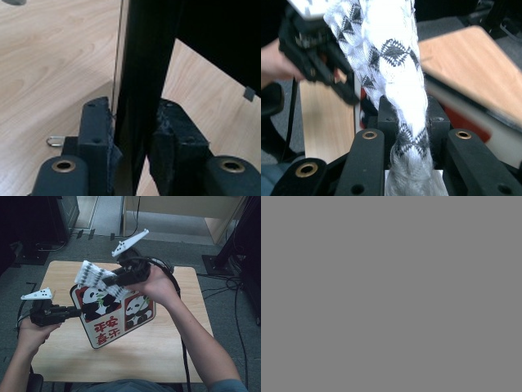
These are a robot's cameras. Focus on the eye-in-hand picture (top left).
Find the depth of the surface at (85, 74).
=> 17.2 in
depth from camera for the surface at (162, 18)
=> 2.9 in
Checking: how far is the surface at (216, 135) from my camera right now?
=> 18.4 in
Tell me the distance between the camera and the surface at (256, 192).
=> 2.6 in
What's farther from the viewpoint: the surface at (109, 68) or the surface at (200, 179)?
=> The surface at (109, 68)
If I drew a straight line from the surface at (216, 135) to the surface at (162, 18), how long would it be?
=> 16.6 in
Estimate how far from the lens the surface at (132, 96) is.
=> 3.4 in
